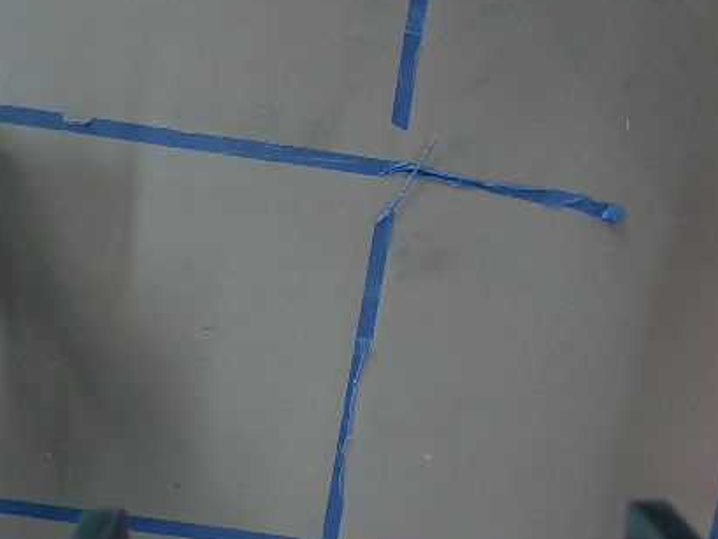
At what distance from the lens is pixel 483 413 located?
0.496 metres

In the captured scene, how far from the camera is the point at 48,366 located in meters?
0.473

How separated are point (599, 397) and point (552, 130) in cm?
16.2

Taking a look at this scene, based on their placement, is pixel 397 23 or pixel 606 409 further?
pixel 606 409

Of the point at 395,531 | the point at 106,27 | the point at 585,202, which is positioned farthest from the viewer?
the point at 395,531

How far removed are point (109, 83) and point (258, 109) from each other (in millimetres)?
84

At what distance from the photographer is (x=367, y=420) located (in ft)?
1.615

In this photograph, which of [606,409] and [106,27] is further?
[606,409]

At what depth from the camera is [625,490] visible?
512mm

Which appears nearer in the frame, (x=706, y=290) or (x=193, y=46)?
(x=193, y=46)

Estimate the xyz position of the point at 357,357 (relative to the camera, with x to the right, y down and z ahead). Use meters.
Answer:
(-0.001, 0.052, 0.484)

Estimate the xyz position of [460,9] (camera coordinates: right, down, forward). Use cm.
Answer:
(5.6, -14.3, 44.6)

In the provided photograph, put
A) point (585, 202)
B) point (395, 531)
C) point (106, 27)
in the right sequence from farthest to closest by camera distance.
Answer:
point (395, 531), point (585, 202), point (106, 27)

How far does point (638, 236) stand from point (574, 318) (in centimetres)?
6.0

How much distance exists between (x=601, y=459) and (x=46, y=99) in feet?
1.270

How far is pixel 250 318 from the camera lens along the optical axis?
0.475 metres

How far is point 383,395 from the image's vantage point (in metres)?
0.490

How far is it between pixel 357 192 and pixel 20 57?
0.663 feet

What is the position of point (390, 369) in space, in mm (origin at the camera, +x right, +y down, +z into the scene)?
(18, 59, 487)

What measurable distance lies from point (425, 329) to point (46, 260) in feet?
0.733

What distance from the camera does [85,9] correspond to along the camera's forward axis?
1.419 feet

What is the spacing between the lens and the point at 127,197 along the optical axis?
0.456 metres

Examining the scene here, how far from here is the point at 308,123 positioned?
0.453 meters
